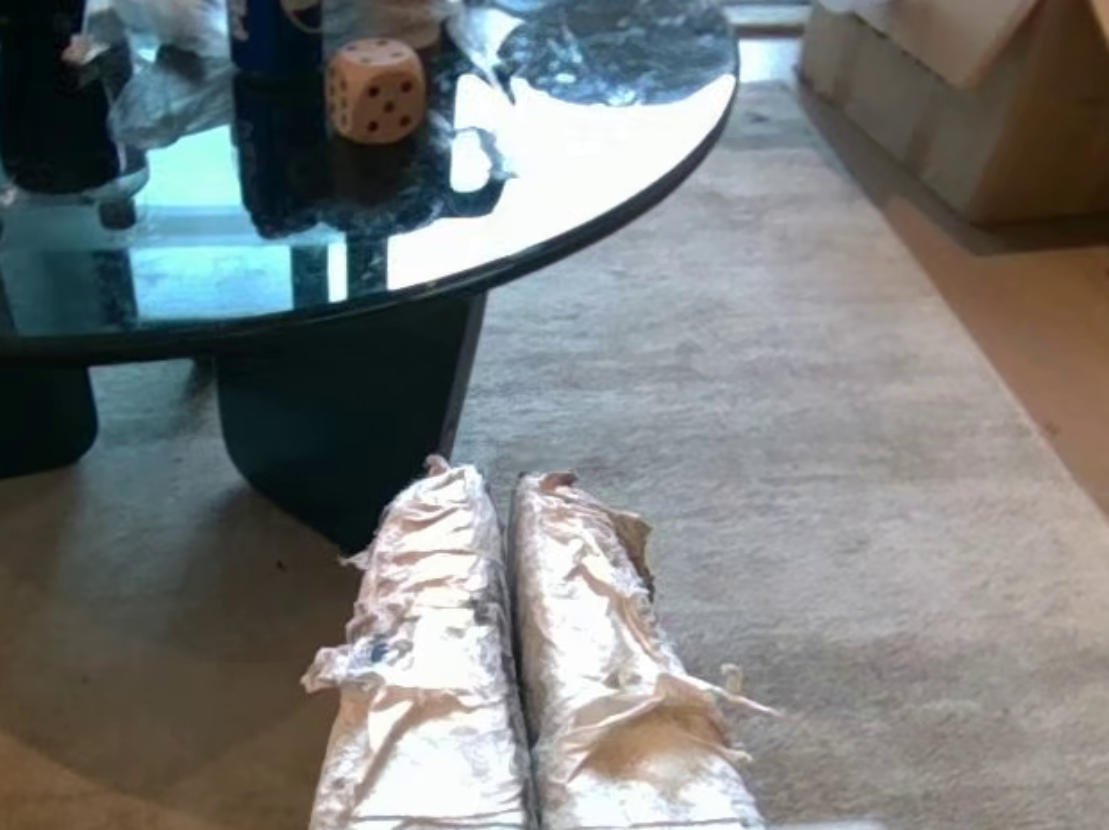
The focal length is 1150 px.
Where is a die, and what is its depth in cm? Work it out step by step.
Position in the image: (377, 91)
Edge pixels: (375, 38), (375, 143)
Apparent span = 143 - 38 = 105 px
Actual span ≈ 6.2 cm
Depth = focal length * actual span / apparent span = 1150 * 6.2 / 105 = 67.9 cm
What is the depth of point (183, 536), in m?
1.117
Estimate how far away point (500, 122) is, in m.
0.757
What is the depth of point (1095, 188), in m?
1.557
